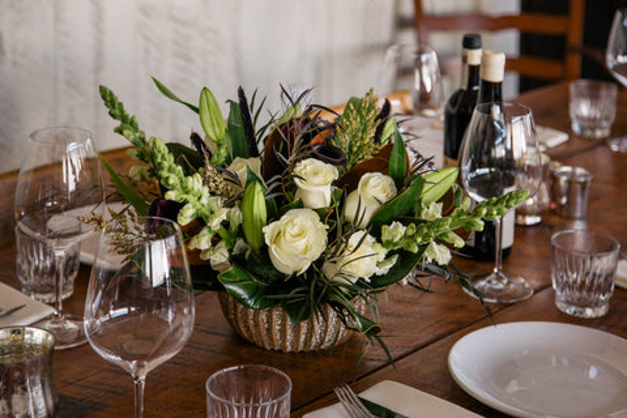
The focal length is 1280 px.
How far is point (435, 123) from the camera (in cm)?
216.0
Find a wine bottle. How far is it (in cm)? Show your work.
Pixel: (491, 94)
Endpoints: (489, 259), (491, 52)
Size in the image = √((491 − 489)² + (259 − 52)²) = 207 px
True size ≈ 26.9 cm
Distance from the camera = focal length × true size / size in the image = 1280 × 26.9 / 207 = 166.3 cm
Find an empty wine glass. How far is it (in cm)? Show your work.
Pixel: (59, 208)
Endpoints: (59, 127), (62, 346)
Size in the image = √((62 − 59)² + (346 − 127)²) = 219 px
True size ≈ 24.7 cm
Distance from the camera = focal length × true size / size in the image = 1280 × 24.7 / 219 = 144.4 cm
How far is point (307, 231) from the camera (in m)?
1.30
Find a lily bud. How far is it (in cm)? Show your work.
Pixel: (254, 212)
Endpoints: (251, 170), (255, 250)
Size in the image = √((255 − 251)² + (250 − 170)²) = 80 px
True size ≈ 8.2 cm
Distance from the camera = focal length × true size / size in the image = 1280 × 8.2 / 80 = 131.2 cm
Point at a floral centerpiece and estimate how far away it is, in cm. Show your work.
Pixel: (301, 204)
Endpoints: (105, 161), (481, 227)
Size in the image = √((481 − 105)² + (227 − 161)²) = 382 px
True size ≈ 40.4 cm
Distance from the camera = focal length × true size / size in the image = 1280 × 40.4 / 382 = 135.4 cm
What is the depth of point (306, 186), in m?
1.32
